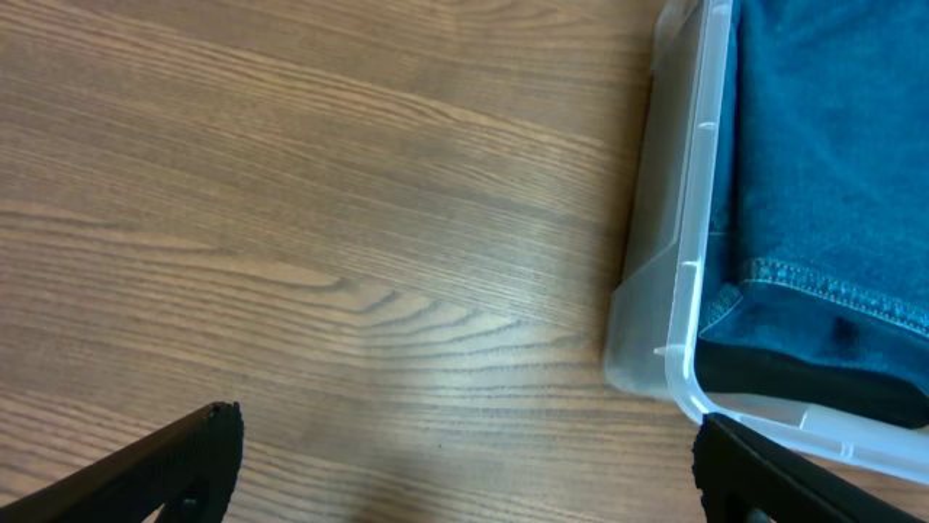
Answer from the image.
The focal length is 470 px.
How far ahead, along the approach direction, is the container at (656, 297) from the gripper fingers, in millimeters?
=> 158
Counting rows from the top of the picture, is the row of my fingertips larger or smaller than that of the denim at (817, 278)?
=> larger
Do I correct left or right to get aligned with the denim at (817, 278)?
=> right
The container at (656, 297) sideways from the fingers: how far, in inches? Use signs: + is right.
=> +4.2
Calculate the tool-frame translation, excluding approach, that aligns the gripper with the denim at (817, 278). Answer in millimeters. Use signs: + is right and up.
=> [+177, -38]
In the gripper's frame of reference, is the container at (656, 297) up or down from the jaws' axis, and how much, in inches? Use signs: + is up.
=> -2.4
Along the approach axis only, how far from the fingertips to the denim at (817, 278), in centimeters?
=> 13.8
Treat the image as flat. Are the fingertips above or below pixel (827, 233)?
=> below
